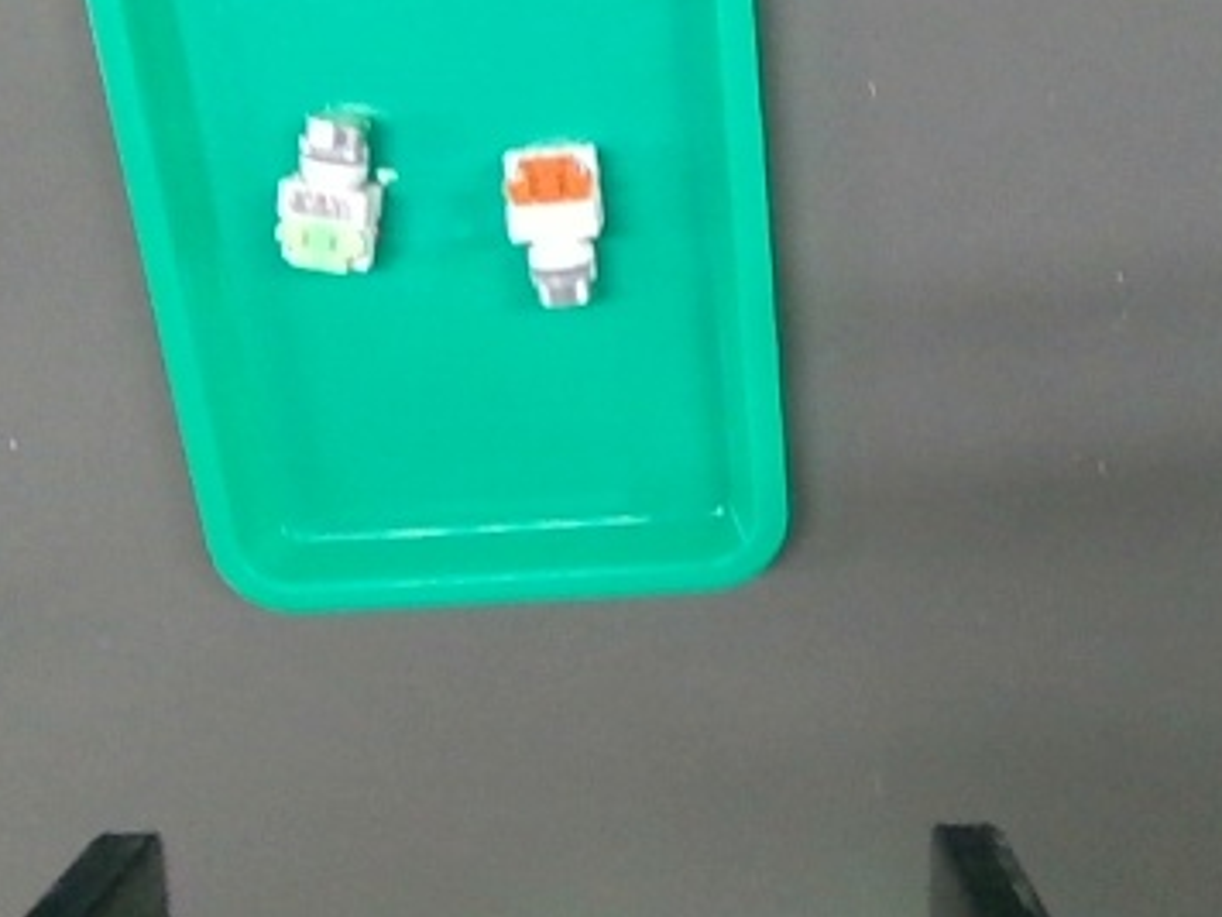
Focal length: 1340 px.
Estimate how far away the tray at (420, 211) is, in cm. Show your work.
True size ≈ 26.5 cm
Edge pixels: (137, 243), (762, 174)
Size in the image = sqrt((762 - 137)^2 + (243 - 174)^2) = 629 px
Distance from the camera = focal length * true size / size in the image = 1340 * 26.5 / 629 = 56.5 cm
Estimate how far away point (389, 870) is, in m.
0.697
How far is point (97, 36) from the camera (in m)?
0.538
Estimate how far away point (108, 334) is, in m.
0.610
